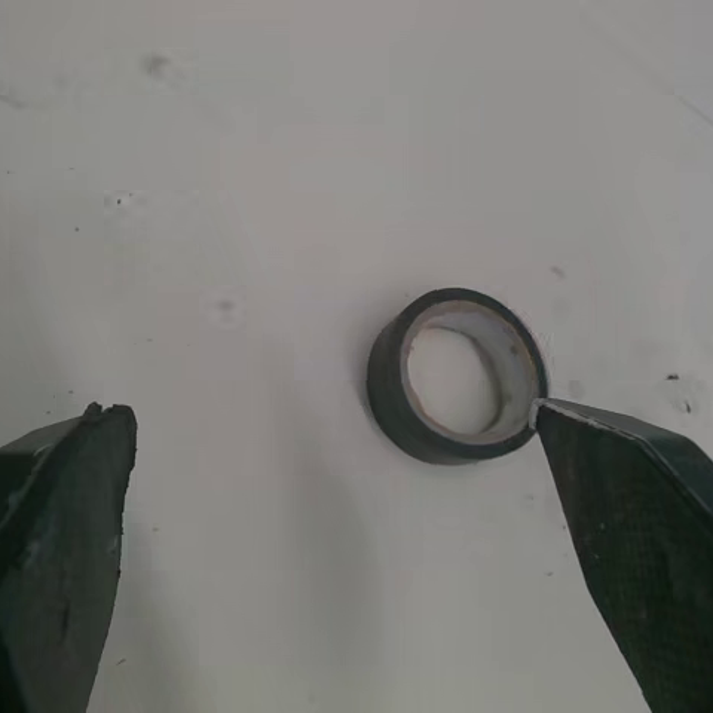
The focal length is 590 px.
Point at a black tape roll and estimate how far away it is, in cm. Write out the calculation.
Location: (470, 312)
Edge pixels: (368, 398), (540, 355)
Size in pixels = sqrt((540 - 368)^2 + (398 - 355)^2) = 177 px
Physical size ≈ 5.6 cm
Depth = focal length * physical size / size in pixels = 590 * 5.6 / 177 = 18.7 cm
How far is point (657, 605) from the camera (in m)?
0.067
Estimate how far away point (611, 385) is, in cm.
20.0
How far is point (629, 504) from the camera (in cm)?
7.2
